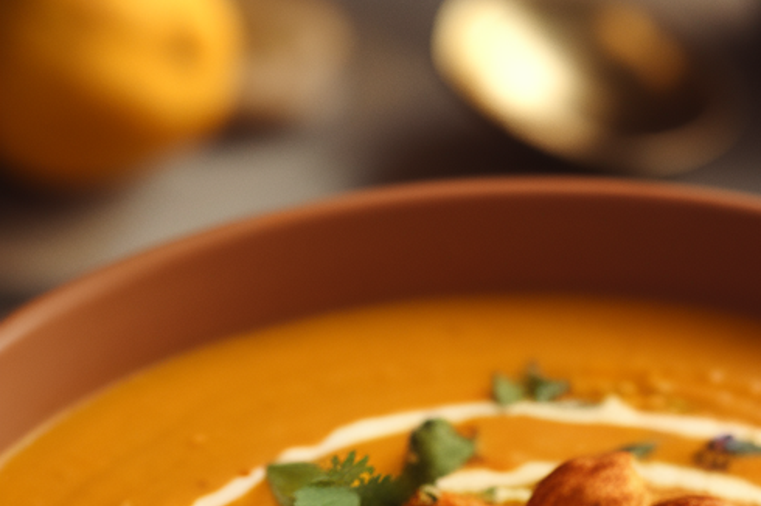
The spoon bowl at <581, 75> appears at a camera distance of 67.9 cm.
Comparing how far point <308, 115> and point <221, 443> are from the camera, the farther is point <308, 115>.
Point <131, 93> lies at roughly 61.8 cm from the camera.
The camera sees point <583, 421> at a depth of 47.6 cm.
